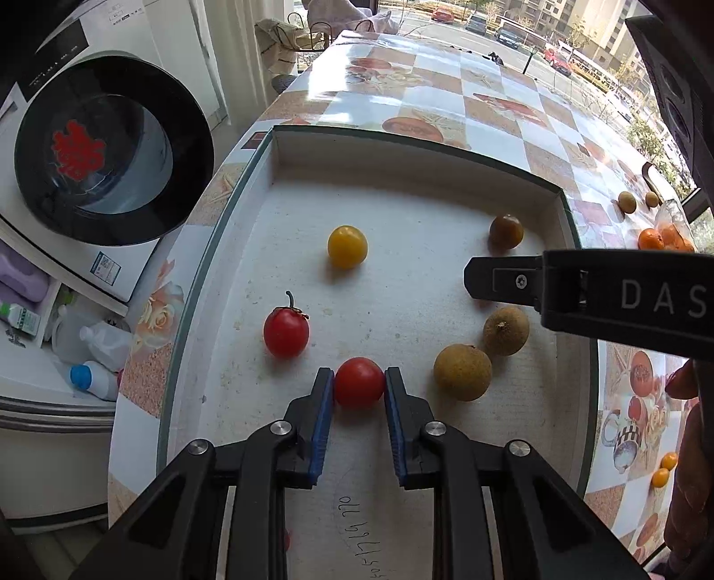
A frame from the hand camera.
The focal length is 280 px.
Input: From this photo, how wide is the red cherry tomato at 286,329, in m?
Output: 0.021
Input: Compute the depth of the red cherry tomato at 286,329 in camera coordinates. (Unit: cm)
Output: 11.9
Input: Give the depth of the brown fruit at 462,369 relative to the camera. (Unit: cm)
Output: 11.2
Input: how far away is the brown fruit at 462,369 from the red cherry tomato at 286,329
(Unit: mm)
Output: 80
